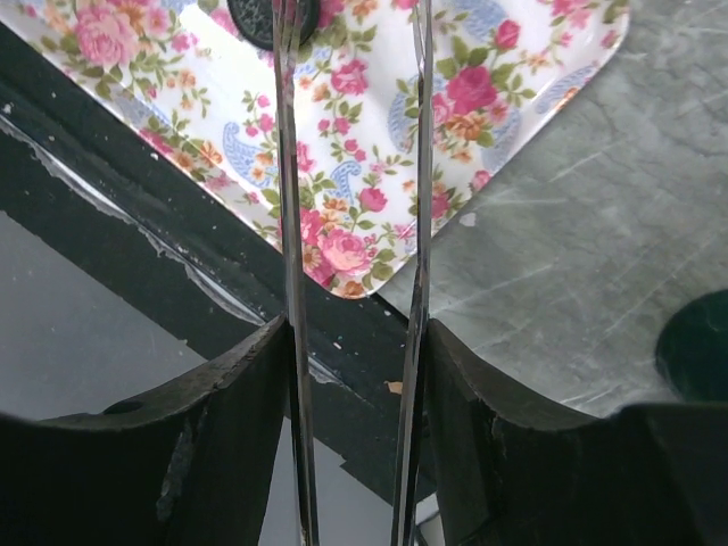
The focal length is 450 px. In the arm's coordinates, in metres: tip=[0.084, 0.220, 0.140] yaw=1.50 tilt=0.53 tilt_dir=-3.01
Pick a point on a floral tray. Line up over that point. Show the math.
Floral tray: pixel (167, 63)
Spot straight below the gripper: (390, 226)
Offset right in the image ~ -0.124 m
Offset up in the image ~ 0.091 m
Image right, in the arm's axes = (cos(yaw), sin(yaw)) = (cos(1.50), sin(1.50)) = (0.071, 0.997)
Image up, in the arm's axes = (-sin(yaw), cos(yaw)) = (-0.997, 0.071)
Move = offset right * image right + offset up * image up = -0.124 * (0.071, 0.997) + 0.091 * (-0.997, 0.071) = (-0.100, -0.117) m
New position = tip + move = (0.084, 0.220) + (-0.100, -0.117) = (-0.016, 0.103) m
Distance to move = sqrt((-0.100)**2 + (-0.117)**2) = 0.154 m
Lined up before moving (within 0.02 m)? 0.154 >= 0.02, so no
